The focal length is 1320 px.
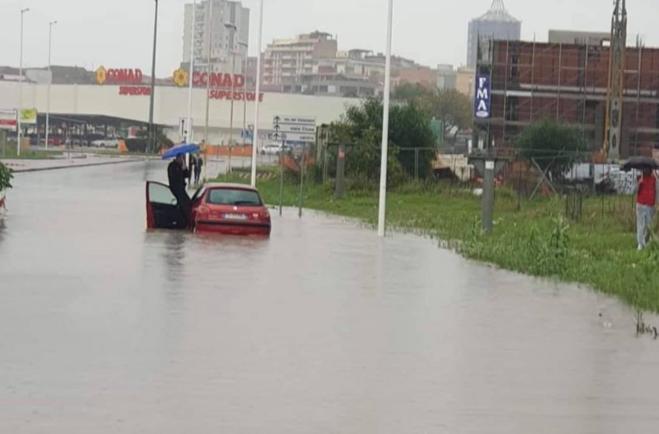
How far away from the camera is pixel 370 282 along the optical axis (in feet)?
67.4

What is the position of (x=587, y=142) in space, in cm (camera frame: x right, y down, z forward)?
(1267, -368, 6469)

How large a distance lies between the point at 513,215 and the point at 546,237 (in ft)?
43.6

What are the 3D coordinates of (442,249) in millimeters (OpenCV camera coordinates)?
(2394, 683, 27938)

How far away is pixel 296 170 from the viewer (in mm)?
63219

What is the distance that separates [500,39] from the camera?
76938 mm

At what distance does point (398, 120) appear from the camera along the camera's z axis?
57.9 meters

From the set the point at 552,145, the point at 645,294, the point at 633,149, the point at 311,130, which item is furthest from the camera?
the point at 633,149

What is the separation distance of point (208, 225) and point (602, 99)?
166 feet

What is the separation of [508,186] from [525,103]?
27942mm

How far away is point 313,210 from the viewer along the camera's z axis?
145 feet

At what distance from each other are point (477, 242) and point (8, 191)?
2259 cm

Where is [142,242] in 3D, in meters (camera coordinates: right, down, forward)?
(-3.80, 0.51, 26.75)

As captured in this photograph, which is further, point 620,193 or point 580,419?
point 620,193

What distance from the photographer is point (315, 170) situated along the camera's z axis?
58312 mm

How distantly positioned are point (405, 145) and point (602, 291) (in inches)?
1509

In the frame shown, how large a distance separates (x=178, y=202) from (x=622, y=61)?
42.1 metres

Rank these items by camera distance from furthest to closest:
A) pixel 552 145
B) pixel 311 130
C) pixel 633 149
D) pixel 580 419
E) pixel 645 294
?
1. pixel 633 149
2. pixel 552 145
3. pixel 311 130
4. pixel 645 294
5. pixel 580 419

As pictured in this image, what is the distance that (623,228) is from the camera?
104 ft

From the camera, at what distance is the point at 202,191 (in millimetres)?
30891

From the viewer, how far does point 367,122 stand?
5712cm

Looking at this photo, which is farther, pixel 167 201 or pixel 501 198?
pixel 501 198

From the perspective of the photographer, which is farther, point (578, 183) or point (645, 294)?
point (578, 183)
